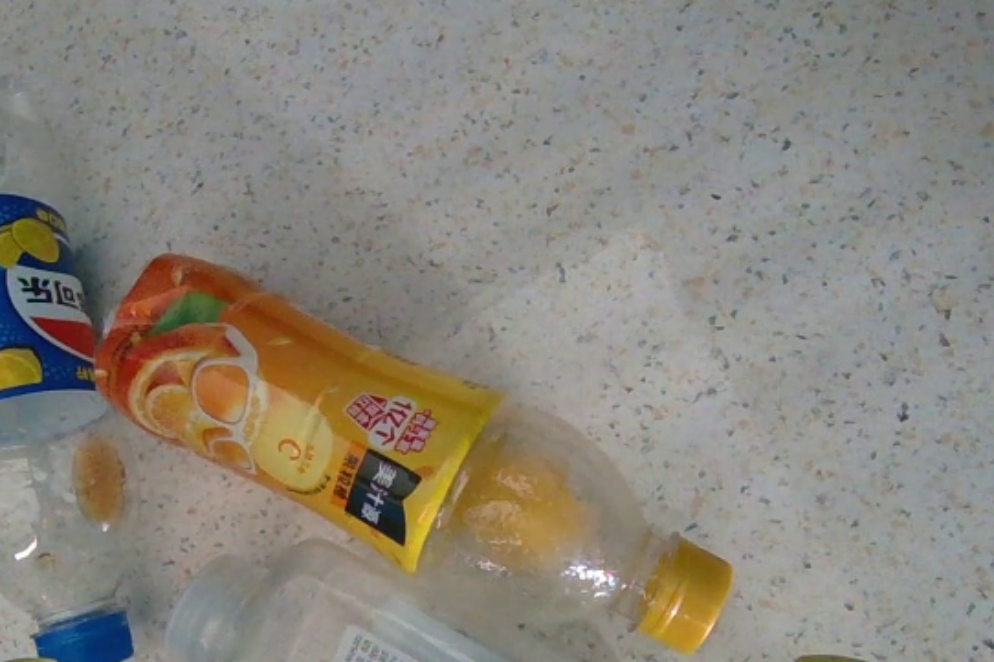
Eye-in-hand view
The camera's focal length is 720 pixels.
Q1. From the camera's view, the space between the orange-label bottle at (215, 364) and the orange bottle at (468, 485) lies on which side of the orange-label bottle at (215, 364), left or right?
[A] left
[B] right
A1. B

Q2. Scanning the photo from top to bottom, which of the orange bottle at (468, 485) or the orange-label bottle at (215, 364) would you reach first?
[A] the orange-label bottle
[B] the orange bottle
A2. A

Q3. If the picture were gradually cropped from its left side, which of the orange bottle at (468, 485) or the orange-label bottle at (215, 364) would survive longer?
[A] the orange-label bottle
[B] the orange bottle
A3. B

